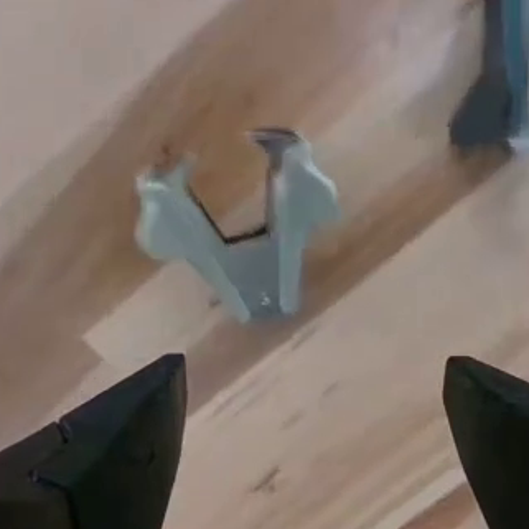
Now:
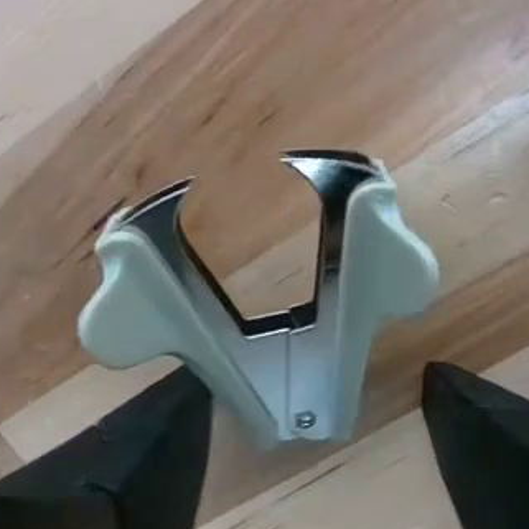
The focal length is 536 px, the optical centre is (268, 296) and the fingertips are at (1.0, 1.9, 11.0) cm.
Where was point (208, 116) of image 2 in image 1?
[206, 106]
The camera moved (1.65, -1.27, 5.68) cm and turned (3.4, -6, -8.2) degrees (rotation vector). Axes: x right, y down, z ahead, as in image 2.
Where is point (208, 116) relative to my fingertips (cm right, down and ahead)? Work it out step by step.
Same point in image 1: (206, 106)
Lens distortion: small
With the camera's turn undone = (206, 106) rotated by (-3.4, 6, 8.2) degrees = (288, 139)
Disparity in x = 288 - 208 = 80 px
Pixels from centre = 288 - 268 = 20 px
Depth = (focal length * move right - pixels from centre * move ahead) / disparity = (536 * 1.65 - 20 * 5.68) / 80 = (884.4 - 113.6) / 80 = 770.8 / 80 = 9.6 cm
Right of the camera = (x - centre x) * depth / focal length = (208 - 268) * 9.6 / 536 = -1.1 cm
Down from the camera = (y - centre y) * depth / focal length = (116 - 296) * 9.6 / 536 = -3.2 cm
From the fingertips = (right, down, depth) - fingertips = (-1.1, -3.2, 9.6) - (1.0, 1.9, 11.0) = (-2.1, -5.1, -1.4) cm
Would closing now pinch that exact spot? no
